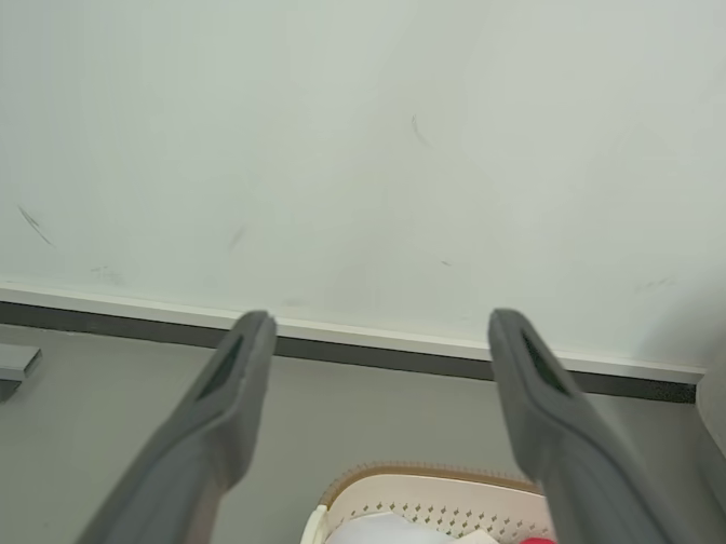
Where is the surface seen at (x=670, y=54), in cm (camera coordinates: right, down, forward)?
(33.3, -23.6, 56.2)

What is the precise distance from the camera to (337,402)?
29.09 inches

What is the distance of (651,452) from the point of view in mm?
736

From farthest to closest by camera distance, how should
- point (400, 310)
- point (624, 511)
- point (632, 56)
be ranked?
point (400, 310), point (632, 56), point (624, 511)

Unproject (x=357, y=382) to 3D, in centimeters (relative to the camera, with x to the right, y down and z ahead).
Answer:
(-0.8, 16.4, 77.6)

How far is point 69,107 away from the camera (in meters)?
0.61

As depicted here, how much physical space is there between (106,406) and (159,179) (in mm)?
301

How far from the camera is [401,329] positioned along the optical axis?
2.531 ft

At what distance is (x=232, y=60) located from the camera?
0.58 metres

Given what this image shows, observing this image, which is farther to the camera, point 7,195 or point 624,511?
point 7,195

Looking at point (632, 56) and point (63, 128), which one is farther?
point (63, 128)

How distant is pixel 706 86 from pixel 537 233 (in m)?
0.24

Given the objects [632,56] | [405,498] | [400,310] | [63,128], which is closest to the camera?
[405,498]

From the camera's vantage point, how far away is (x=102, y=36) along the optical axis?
1.865 feet

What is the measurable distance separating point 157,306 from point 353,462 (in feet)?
1.16

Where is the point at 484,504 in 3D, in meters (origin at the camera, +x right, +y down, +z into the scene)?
(0.117, 0.224, 0.497)

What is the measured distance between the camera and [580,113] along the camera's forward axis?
1.964ft

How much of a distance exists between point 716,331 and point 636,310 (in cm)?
13.7

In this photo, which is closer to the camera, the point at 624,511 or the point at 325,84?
the point at 624,511

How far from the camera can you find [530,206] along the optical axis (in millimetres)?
661

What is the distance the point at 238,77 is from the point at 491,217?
1.131ft

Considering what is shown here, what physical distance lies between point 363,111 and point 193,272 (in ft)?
1.05

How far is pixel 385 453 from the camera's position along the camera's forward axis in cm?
67.6
